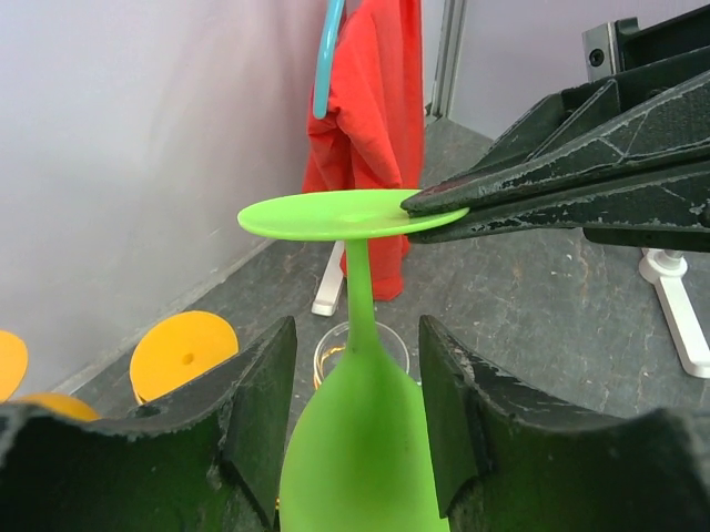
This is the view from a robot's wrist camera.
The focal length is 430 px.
left or right: which way does the small screw at (597, 55) go to reach the stem at (361, 309)?
A) left B) right
A) left
Picture-wise, does getting the stem at (361, 309) to the small screw at (597, 55) require moving it down or up?
A) up B) down
A) up
